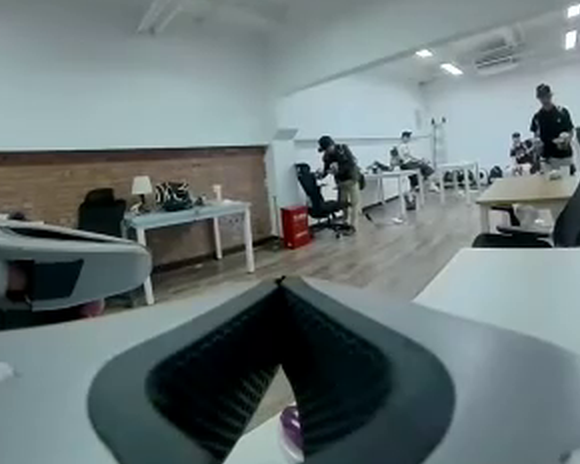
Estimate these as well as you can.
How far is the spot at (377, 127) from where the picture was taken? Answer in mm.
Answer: Approximately 5849 mm.
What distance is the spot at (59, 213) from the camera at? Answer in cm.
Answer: The camera is 266.5 cm from the spot at (59, 213).
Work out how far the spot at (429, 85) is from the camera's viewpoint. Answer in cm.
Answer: It's 559.2 cm away.
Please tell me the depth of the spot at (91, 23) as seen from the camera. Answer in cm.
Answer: About 233.3 cm.
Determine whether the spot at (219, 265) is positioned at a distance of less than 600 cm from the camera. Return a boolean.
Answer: true
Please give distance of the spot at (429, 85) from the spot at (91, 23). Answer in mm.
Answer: Estimated: 6244 mm.
